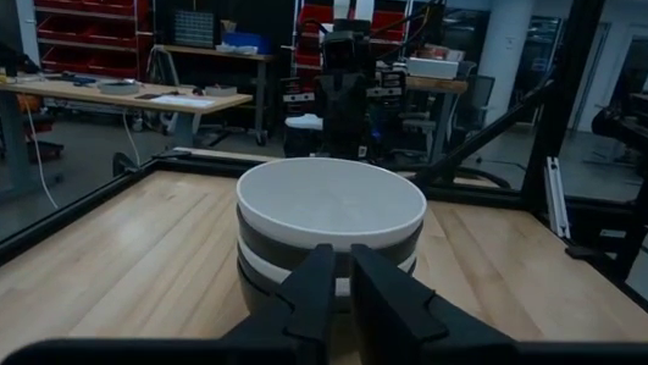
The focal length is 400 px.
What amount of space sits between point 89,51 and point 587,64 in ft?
16.66

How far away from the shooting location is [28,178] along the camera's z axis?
9.084 feet

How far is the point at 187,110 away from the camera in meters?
2.01

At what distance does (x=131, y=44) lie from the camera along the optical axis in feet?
14.05

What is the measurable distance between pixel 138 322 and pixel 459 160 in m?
0.60

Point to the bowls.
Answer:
(331,224)

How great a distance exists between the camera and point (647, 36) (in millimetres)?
4562

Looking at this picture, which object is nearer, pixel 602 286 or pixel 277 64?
pixel 602 286

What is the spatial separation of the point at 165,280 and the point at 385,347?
0.38m

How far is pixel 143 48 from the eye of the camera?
4.32 meters

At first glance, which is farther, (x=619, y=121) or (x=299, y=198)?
(x=619, y=121)

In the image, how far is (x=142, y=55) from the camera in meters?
4.31

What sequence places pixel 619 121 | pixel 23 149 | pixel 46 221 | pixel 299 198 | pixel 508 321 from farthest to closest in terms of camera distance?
1. pixel 23 149
2. pixel 619 121
3. pixel 46 221
4. pixel 508 321
5. pixel 299 198

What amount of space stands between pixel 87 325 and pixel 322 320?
34.5 centimetres

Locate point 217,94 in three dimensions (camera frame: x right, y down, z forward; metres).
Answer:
(-0.643, -0.529, 2.390)

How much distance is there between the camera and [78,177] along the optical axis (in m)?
3.10

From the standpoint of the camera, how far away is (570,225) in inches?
28.55

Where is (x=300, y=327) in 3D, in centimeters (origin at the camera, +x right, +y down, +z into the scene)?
(-0.4, 2.3, 6.1)
